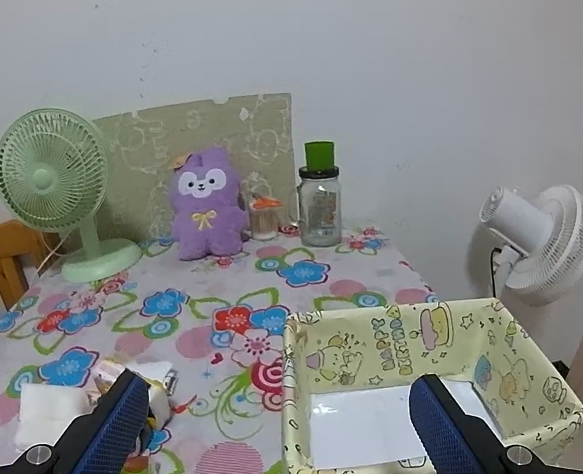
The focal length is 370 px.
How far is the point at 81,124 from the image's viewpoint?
0.49 metres

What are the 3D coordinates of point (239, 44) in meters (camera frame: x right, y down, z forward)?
(-0.098, -0.388, 0.663)

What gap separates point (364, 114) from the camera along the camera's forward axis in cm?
73.7

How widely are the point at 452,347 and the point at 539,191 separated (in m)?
0.79

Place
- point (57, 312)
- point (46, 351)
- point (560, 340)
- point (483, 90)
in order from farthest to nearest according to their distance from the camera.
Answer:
point (560, 340) > point (483, 90) > point (57, 312) > point (46, 351)

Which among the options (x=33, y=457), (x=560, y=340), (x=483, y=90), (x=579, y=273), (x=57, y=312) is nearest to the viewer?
(x=33, y=457)

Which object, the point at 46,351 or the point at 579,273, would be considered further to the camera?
the point at 579,273

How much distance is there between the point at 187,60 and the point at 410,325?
642 mm

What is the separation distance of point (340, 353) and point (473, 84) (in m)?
0.73

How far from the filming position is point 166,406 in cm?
29.3

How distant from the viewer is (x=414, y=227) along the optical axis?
0.84 m

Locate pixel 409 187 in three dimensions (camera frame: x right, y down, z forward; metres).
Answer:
(0.266, -0.117, 0.802)

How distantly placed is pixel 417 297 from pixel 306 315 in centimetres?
26.1

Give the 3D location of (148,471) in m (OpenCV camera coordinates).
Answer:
(-0.111, 0.180, 0.228)

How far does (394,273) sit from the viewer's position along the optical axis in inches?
22.12

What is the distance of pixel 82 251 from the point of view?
0.69m

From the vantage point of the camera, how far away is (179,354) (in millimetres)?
400

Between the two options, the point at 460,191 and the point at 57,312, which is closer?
the point at 57,312

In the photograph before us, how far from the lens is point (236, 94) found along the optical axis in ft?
2.29

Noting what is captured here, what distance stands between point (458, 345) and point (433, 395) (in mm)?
239

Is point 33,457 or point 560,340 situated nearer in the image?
point 33,457

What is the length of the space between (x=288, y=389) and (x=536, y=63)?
3.188 ft

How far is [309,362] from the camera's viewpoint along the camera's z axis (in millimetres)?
302
